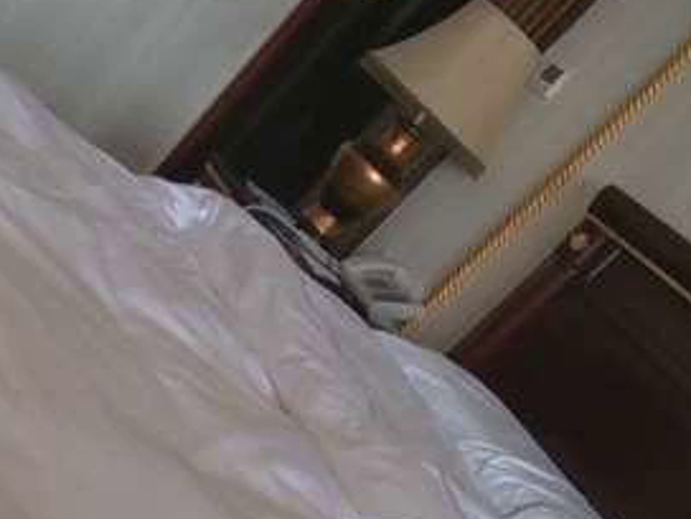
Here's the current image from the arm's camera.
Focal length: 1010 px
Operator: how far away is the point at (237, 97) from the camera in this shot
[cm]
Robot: 386.8 cm
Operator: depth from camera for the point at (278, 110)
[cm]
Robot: 396.1 cm
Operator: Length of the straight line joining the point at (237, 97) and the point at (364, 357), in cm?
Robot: 238.9 cm
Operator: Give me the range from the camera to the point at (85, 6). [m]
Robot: 3.553 m
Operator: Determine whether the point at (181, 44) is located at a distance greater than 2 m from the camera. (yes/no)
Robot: yes
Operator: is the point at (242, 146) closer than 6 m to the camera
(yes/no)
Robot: yes
